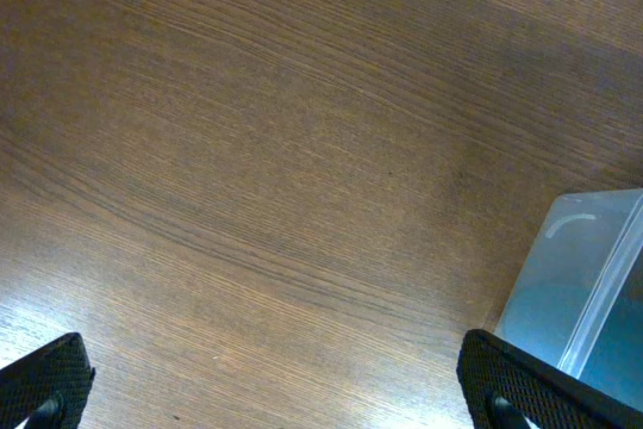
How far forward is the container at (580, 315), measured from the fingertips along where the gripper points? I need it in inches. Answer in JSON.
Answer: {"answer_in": 3.7}
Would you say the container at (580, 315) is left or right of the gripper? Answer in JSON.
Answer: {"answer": "right"}
